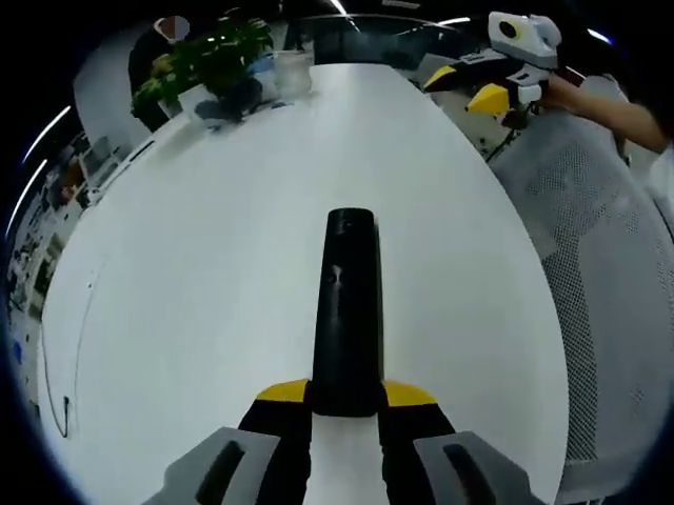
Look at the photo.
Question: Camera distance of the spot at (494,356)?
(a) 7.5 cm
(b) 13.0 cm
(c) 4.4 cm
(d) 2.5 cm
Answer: b

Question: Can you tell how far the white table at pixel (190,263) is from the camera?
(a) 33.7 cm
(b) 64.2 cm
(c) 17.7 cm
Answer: c

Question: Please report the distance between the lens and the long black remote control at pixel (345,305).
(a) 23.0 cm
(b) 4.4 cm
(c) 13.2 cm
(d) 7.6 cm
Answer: c

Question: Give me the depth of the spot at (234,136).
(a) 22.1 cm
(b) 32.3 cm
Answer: b

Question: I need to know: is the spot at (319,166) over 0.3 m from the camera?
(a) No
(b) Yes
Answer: a

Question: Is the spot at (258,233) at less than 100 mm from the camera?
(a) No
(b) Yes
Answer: a

